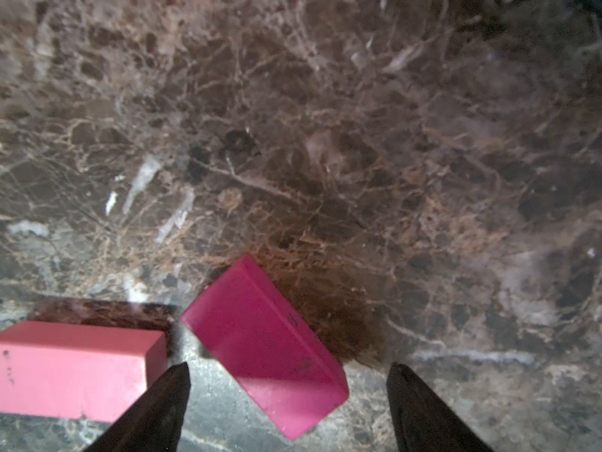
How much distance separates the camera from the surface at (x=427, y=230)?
around 9.6 centimeters
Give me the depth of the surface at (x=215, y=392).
around 10.5 centimeters
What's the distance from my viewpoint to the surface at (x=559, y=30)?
around 8.7 centimeters
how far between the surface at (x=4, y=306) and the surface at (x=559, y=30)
around 22.4 centimeters
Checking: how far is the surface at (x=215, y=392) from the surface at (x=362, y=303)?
around 7.1 centimeters
